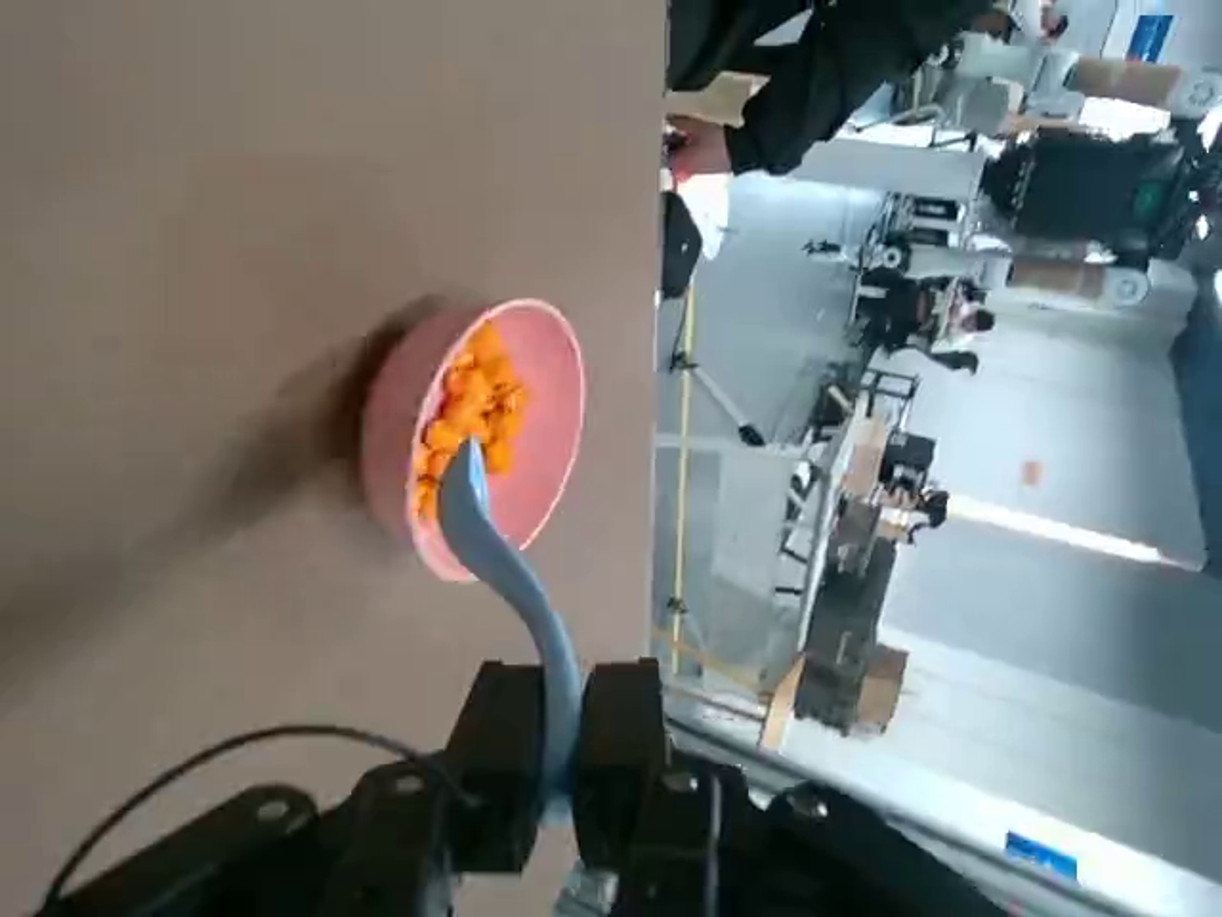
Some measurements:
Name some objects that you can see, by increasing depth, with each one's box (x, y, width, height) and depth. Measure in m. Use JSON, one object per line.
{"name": "pink bowl", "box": [361, 300, 223, 281], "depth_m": 0.300}
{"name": "orange food piece", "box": [424, 418, 40, 35], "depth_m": 0.364}
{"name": "orange food piece", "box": [412, 478, 25, 44], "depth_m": 0.365}
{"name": "orange food piece", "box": [443, 365, 50, 32], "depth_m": 0.370}
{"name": "orange food piece", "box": [468, 321, 36, 44], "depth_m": 0.373}
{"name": "orange food piece", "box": [441, 395, 46, 41], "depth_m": 0.375}
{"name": "orange food piece", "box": [479, 357, 40, 35], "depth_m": 0.386}
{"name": "orange food piece", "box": [496, 384, 33, 31], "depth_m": 0.398}
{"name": "orange food piece", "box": [489, 409, 36, 30], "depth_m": 0.400}
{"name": "orange food piece", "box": [485, 439, 29, 35], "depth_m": 0.402}

